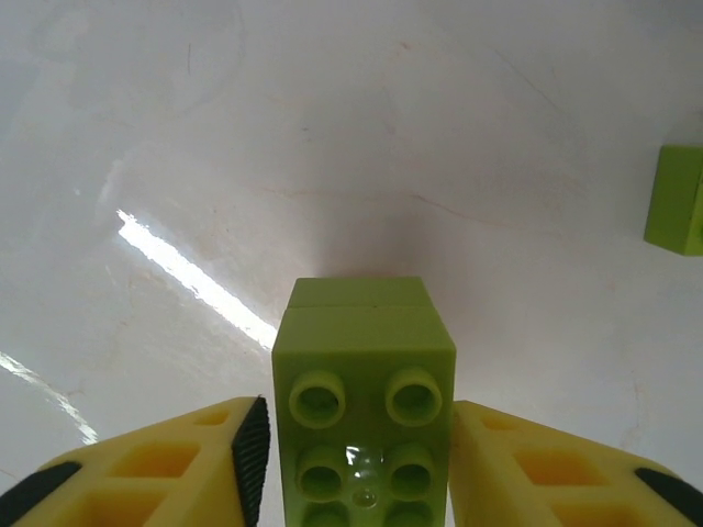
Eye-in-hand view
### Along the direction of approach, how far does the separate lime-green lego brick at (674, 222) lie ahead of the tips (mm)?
That'd be 55 millimeters.

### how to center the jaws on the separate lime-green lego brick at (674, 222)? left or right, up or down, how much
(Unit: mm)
Translate 98 millimeters right and 25 millimeters up.

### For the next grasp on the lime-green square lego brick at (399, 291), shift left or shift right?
I'd say right.

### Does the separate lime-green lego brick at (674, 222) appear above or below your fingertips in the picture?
The separate lime-green lego brick at (674, 222) appears above the fingertips in the picture.

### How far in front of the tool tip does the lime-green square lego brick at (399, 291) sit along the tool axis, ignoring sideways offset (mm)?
About 21 millimeters.

